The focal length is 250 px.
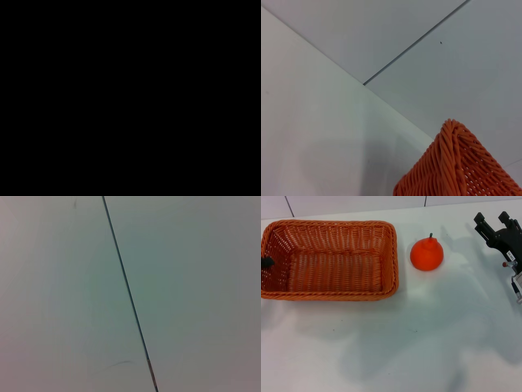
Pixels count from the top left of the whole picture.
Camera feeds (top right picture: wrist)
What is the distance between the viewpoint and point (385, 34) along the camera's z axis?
356mm

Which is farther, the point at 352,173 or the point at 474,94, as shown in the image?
the point at 474,94

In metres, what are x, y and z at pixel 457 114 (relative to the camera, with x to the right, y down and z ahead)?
(0.127, 0.029, 0.460)

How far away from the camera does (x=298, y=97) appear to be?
298 millimetres

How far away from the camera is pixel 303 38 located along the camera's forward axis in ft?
1.218

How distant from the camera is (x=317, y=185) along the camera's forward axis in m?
0.251

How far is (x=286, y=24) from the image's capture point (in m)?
0.357

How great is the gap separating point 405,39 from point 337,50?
0.347 ft

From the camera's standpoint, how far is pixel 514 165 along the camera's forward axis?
555 millimetres

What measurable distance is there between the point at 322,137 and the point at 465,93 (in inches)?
9.76

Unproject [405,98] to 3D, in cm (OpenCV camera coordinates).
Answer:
(3.0, -0.2, 44.0)

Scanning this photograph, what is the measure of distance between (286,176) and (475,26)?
28.8 centimetres

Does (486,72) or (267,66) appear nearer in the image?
(267,66)

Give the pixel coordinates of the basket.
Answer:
(456, 167)

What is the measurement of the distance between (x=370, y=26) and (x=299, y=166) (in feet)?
0.678

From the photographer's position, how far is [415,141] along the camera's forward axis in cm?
45.6

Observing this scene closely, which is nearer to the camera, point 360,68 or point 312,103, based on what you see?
point 312,103

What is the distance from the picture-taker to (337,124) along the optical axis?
0.323 metres
